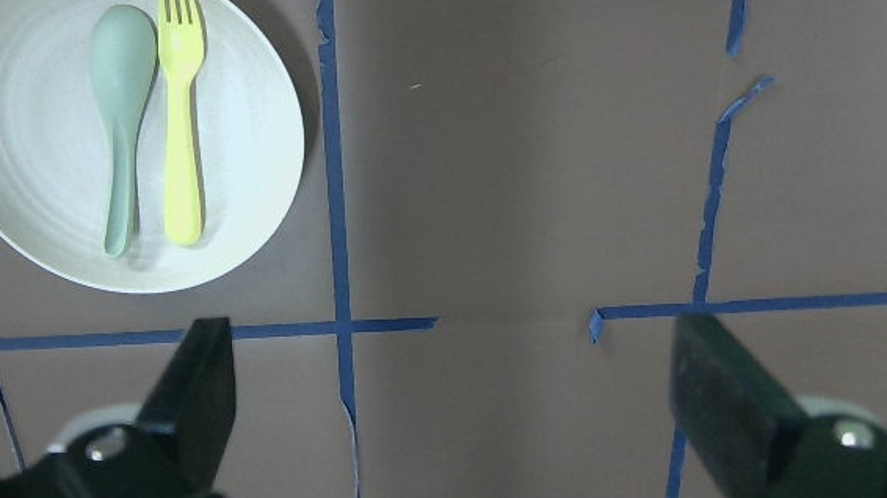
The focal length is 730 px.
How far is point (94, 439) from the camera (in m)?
0.098
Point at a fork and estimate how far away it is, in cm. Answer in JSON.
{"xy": [182, 30], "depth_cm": 40.2}
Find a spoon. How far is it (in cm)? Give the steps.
Location: (123, 58)
Endpoints: (123, 5), (123, 252)
Size in the image = 252 - 5 = 247 px
Physical size: about 14.8 cm
Distance = focal length * physical size / size in the image = 730 * 14.8 / 247 = 43.7 cm
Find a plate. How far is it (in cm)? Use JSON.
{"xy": [25, 133], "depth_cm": 43.3}
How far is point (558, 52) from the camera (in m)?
0.426
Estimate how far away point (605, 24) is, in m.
0.422
